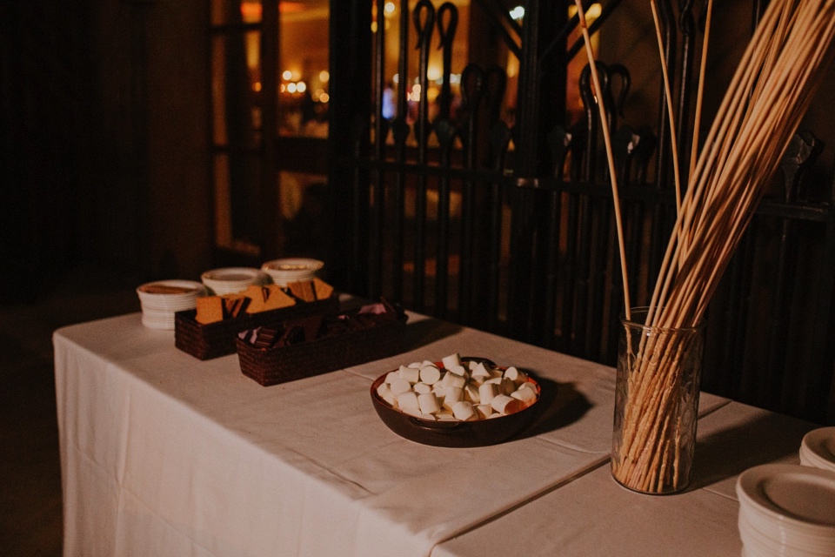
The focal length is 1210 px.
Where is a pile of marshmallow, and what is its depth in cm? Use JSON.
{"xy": [457, 390], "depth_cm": 183.6}
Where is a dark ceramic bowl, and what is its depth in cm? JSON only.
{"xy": [454, 427], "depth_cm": 178.9}
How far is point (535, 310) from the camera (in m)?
2.706
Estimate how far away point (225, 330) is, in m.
2.197
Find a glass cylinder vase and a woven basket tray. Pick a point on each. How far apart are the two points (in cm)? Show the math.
Glass cylinder vase: pixel (657, 405), depth ~ 164.8 cm
Woven basket tray: pixel (323, 353), depth ~ 211.5 cm
Offset in the image plane ~ 49.1 cm
Depth offset = 211.5 - 164.8 = 46.7 cm
Total distance = sqrt(offset in the image plane**2 + depth offset**2) = sqrt(49.1**2 + 46.7**2) = 67.8 cm
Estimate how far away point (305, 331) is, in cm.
212.2
